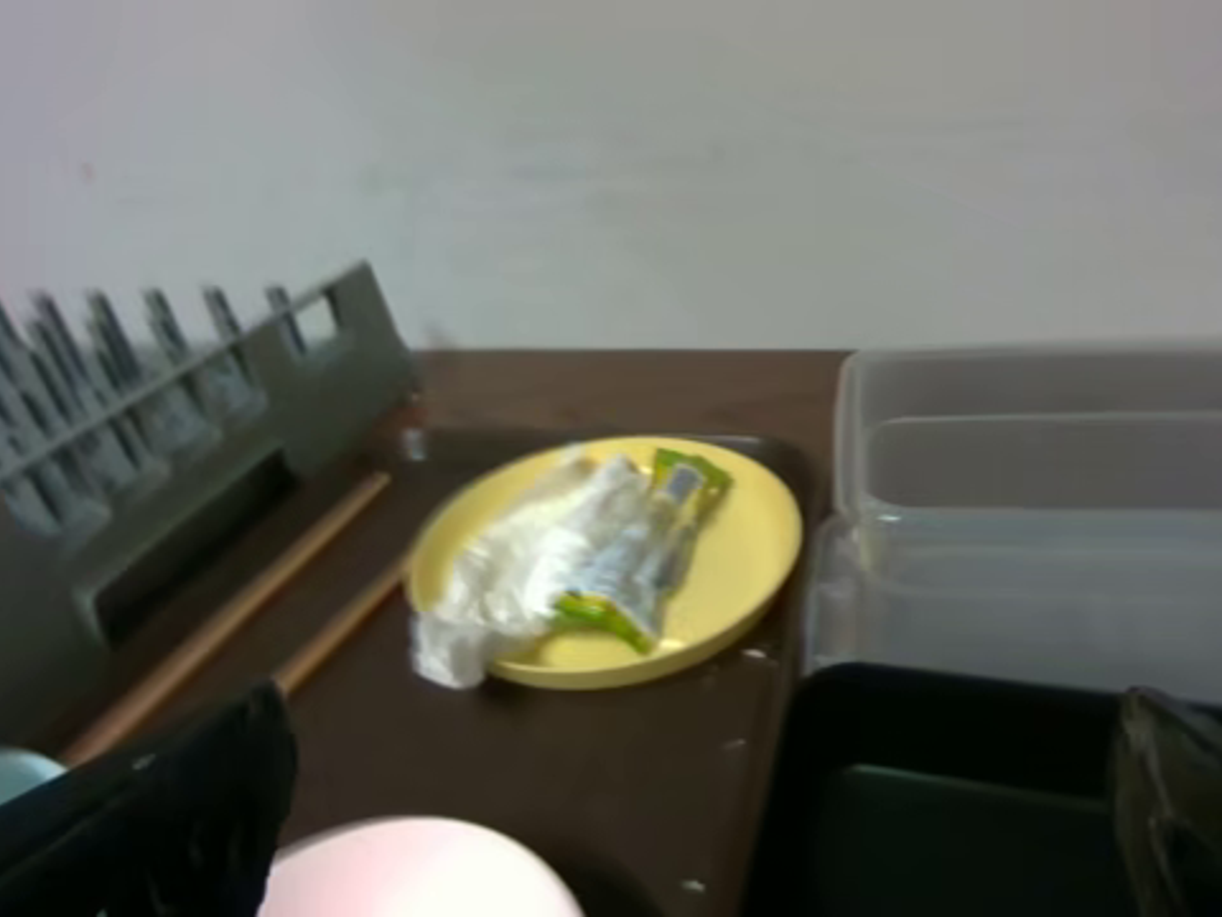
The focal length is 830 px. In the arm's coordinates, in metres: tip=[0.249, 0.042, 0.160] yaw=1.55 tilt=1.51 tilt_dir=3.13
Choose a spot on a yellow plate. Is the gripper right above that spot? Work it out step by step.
Yellow plate: at (581, 661)
Spot straight below the gripper: below the picture
Error right in the picture ~ -0.062 m
Error up in the picture ~ 0.194 m
Picture right, in the arm's axes = (cos(yaw), sin(yaw)) = (cos(1.55), sin(1.55)) = (0.021, 1.000)
Picture up, in the arm's axes = (-sin(yaw), cos(yaw)) = (-1.000, 0.021)
Move = error right * picture right + error up * picture up = -0.062 * (0.021, 1.000) + 0.194 * (-1.000, 0.021) = (-0.195, -0.058) m
Goal = tip + move = (0.249, 0.042) + (-0.195, -0.058) = (0.054, -0.016) m
Length of the move = sqrt((-0.195)**2 + (-0.058)**2) = 0.203 m
Lined up (within 0.02 m)? 0.203 >= 0.02, so no
